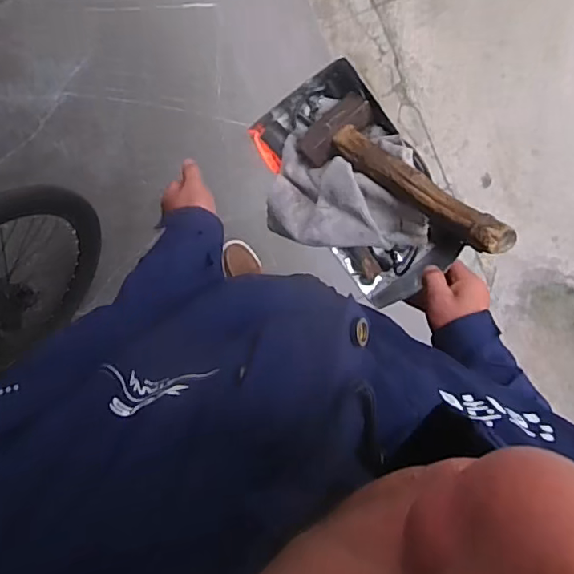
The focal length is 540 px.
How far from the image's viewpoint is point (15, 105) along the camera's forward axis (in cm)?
149.1

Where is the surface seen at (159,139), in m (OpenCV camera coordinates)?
(-0.360, -0.416, 1.518)

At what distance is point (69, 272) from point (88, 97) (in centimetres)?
50.5

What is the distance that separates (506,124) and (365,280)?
147.0 centimetres

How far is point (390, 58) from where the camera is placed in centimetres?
186.4

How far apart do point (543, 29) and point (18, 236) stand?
6.078 feet

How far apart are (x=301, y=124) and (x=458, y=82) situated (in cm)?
142.3

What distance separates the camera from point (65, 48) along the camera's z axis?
4.891ft

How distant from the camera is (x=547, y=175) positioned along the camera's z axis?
1.900 meters

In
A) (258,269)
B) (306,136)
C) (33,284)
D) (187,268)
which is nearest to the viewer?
(187,268)

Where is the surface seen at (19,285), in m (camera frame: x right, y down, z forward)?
(-0.565, -0.003, 1.139)

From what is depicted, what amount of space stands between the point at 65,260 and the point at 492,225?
3.605ft

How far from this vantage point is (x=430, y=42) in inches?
74.08

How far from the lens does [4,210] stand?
105.8 cm

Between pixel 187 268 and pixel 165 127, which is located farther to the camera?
pixel 165 127

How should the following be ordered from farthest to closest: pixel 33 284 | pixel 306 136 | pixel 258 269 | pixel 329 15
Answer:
pixel 329 15, pixel 258 269, pixel 33 284, pixel 306 136

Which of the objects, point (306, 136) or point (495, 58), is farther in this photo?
point (495, 58)

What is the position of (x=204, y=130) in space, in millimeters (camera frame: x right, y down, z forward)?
(-231, -442, 1519)

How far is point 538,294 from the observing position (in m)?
1.861

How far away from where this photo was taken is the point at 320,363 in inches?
14.25

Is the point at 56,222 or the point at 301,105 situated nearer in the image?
the point at 301,105

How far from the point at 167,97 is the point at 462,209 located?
3.956ft

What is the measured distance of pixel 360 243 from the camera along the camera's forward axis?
1.995ft
